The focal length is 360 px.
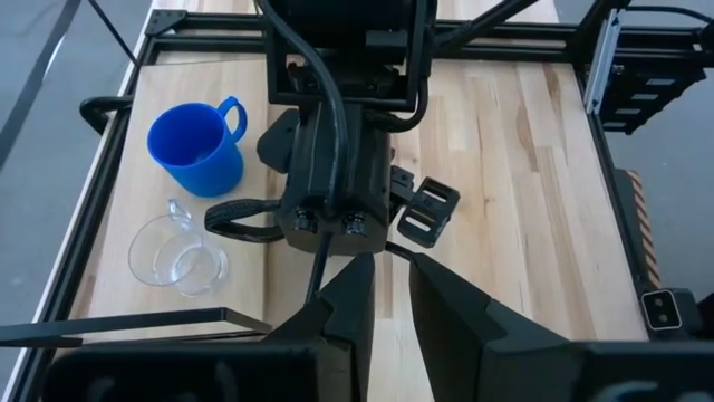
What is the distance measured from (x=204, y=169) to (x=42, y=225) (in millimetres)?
1523

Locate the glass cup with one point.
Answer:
(173, 248)

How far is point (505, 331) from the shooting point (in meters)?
0.061

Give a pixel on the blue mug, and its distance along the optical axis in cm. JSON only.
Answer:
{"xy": [200, 145], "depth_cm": 47.0}

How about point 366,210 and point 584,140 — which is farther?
point 584,140

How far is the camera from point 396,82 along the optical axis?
185 millimetres

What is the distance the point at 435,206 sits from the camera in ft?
0.936

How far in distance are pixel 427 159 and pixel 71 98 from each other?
1.901m

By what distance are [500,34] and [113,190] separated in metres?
0.681

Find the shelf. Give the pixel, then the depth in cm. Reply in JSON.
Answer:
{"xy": [123, 284], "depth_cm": 41.7}

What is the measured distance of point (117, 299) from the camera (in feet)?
1.346

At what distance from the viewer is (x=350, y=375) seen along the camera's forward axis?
2.05 inches

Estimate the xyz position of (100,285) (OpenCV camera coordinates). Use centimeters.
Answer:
(-30.2, 9.3, 41.6)

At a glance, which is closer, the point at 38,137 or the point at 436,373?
the point at 436,373

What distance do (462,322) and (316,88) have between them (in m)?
0.150

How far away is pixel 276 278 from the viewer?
0.470m

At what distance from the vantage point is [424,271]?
89 millimetres

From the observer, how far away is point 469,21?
1.931ft

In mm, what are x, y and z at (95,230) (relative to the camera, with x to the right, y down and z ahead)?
(-363, 35, 490)

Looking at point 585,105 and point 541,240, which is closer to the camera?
point 541,240
